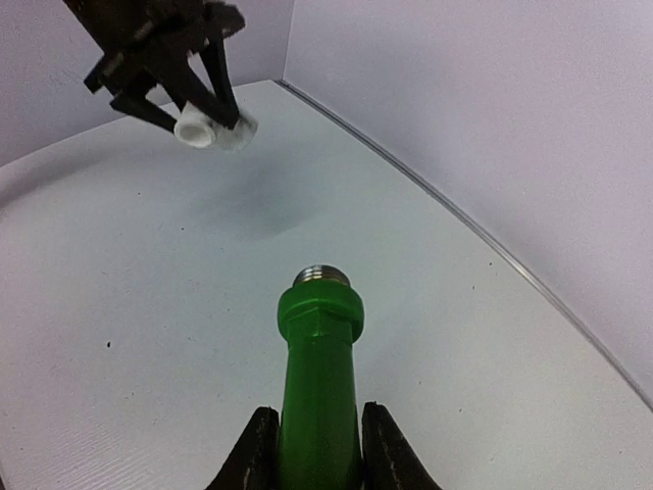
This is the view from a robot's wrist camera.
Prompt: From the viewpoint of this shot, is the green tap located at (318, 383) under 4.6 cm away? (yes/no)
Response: no

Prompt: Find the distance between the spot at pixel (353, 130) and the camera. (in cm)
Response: 69.0 cm

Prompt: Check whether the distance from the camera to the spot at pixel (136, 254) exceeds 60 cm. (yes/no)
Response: no

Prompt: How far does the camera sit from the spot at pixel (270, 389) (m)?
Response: 0.324 m

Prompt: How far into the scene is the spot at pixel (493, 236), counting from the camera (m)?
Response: 0.559 m

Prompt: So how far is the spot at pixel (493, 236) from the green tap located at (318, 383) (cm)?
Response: 56.8 cm

